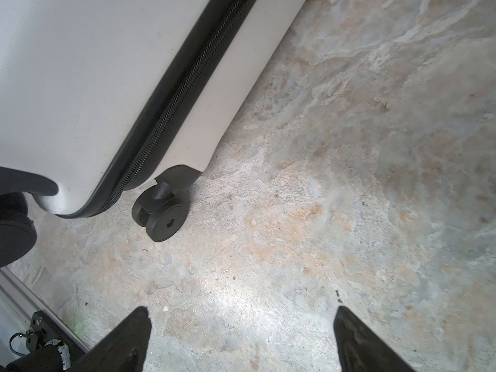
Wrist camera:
Which way, and how far, should the hand shift sideways to be centered on the luggage at (98, 90)? Give it in mm. Answer in a sentence.
The lateral move that lines the hand up with the luggage at (98, 90) is 82 millimeters left.
Along the gripper's forward direction, how far do the fingertips have left to the luggage at (98, 90)? Give it in mm. Answer in a sentence.
In the gripper's forward direction, the gap from the tips to the luggage at (98, 90) measures 81 millimeters.
What is the up/down distance the TCP must travel in the tool frame to align with the luggage at (98, 90)? Give it in mm. Answer in a sentence.
The up/down move of the end effector in its own frame that lines it up with the luggage at (98, 90) is 84 millimeters up.
